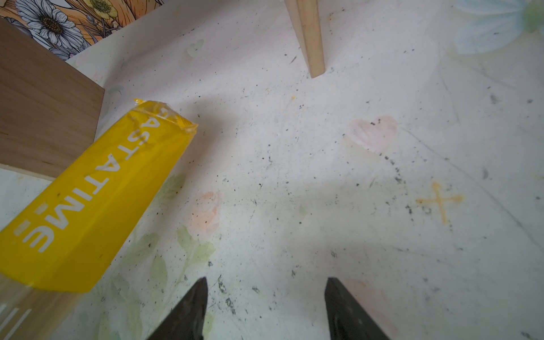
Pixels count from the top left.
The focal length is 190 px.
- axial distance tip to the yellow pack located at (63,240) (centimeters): 3
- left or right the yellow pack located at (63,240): left
